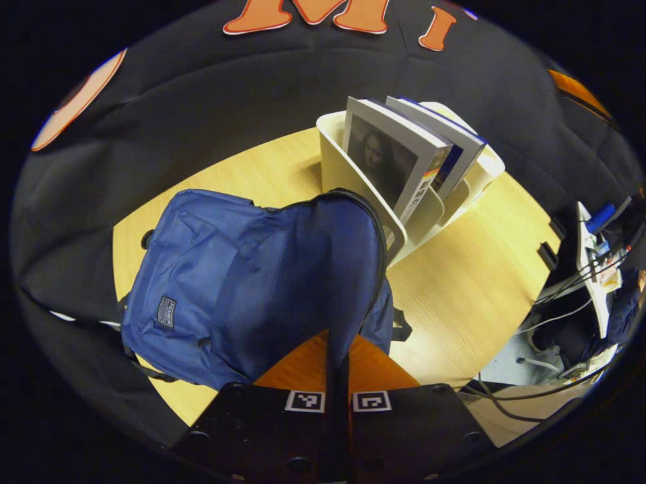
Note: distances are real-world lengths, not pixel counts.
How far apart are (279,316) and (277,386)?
7.27 inches

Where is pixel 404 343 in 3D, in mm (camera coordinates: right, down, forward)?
(134, 191, 301)

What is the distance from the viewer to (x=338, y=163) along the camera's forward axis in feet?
0.982

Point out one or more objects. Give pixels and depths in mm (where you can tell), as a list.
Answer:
- blue schoolbag (237,282): 277 mm
- white bookshelf (334,151): 285 mm
- portrait cover (388,161): 255 mm
- blue cover (456,144)
- wooden table (472,282): 346 mm

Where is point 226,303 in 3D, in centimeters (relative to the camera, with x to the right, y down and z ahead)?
(-13.2, 9.4, 26.2)

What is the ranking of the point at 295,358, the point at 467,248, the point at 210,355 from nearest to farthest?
the point at 295,358, the point at 210,355, the point at 467,248

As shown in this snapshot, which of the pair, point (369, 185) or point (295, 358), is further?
point (369, 185)

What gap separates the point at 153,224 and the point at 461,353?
2.438 ft

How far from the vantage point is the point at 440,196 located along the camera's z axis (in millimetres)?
307

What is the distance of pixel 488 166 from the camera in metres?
0.328

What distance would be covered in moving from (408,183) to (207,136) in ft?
1.442

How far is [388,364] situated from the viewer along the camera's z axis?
0.296ft

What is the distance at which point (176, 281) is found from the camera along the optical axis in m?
0.261

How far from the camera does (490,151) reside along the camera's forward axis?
0.349m

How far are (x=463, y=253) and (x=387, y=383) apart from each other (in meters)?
0.403

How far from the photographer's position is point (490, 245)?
15.00 inches

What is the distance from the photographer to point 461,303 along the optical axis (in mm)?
328

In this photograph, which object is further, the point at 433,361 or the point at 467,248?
the point at 467,248
